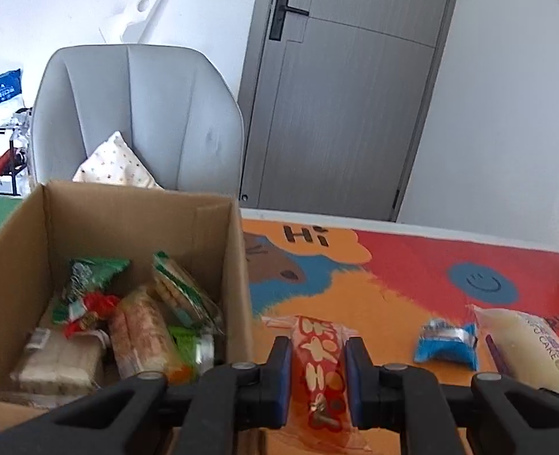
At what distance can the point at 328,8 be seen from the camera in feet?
5.508

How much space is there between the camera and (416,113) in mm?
1926

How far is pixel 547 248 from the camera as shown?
23.60 inches

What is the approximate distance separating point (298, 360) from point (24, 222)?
22.7 cm

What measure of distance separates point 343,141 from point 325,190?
0.259 m

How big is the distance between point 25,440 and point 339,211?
2.109m

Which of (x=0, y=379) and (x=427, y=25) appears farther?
(x=427, y=25)

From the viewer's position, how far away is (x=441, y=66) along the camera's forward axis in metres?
1.775

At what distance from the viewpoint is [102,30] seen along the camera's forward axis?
1540 millimetres

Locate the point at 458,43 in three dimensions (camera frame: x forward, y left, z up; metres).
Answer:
(1.622, -0.758, 0.810)

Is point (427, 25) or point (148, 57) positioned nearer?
point (148, 57)

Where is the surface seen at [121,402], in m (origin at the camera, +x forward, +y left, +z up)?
(0.086, 0.036, -0.039)

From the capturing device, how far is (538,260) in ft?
1.811

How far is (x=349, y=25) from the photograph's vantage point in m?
1.718

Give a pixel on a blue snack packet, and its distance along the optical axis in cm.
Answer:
(447, 341), 32.1 cm

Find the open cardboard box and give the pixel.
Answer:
[234,264]

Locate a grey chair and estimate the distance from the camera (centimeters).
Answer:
[137,120], 87.1 centimeters

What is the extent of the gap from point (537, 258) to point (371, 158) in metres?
1.507

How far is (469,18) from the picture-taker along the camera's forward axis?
154.0 centimetres

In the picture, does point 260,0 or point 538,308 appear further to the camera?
point 260,0
